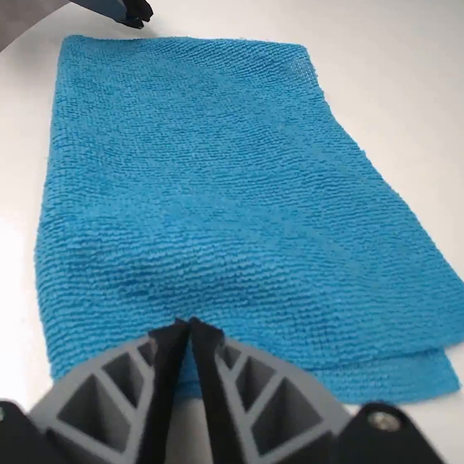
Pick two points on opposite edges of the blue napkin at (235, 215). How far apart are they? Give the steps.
Real size: about 15.2 cm
Edges: (43, 199), (425, 232)
Apparent size = sqrt((425 - 43)^2 + (232 - 199)^2) = 383 px
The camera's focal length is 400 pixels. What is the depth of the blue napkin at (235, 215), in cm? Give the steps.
Depth = focal length * real size / apparent size = 400 * 15.2 / 383 = 15.9 cm
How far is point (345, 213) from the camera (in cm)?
16.1
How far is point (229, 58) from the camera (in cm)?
24.4
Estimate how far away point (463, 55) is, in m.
0.297
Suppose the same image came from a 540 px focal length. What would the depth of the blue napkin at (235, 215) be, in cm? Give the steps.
Depth = focal length * real size / apparent size = 540 * 15.2 / 383 = 21.4 cm
